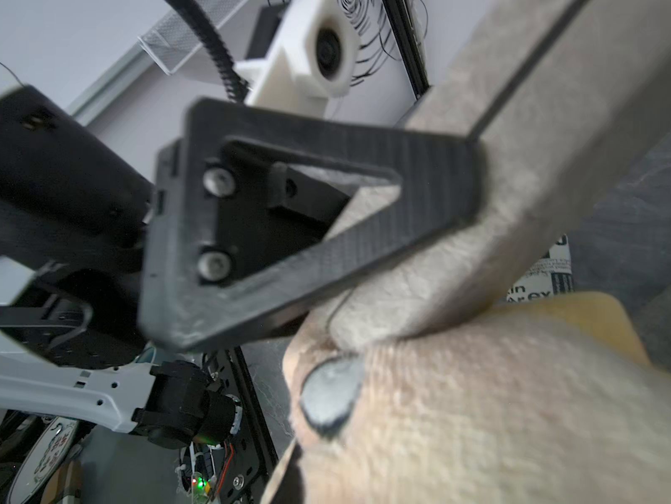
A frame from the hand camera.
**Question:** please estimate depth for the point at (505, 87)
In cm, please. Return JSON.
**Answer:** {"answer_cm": 5.3}

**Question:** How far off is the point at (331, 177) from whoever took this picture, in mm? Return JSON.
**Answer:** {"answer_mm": 71}

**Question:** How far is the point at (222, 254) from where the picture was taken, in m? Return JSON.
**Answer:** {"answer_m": 0.075}

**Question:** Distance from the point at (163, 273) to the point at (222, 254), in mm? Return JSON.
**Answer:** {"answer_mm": 16}

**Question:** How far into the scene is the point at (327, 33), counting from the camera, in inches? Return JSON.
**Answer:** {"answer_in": 5.1}

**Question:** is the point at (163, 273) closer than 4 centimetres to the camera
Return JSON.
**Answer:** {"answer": false}

